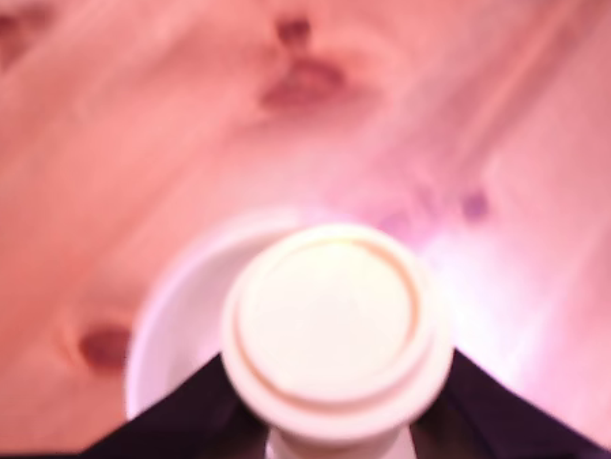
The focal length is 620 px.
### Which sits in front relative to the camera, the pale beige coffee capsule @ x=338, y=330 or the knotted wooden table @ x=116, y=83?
the pale beige coffee capsule

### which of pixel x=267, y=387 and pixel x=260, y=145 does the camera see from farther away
pixel x=260, y=145

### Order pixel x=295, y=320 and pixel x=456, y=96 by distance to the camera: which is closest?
pixel x=295, y=320

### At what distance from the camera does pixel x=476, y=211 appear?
0.241 m

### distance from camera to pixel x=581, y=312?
0.231 m

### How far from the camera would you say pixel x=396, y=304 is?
0.088 m

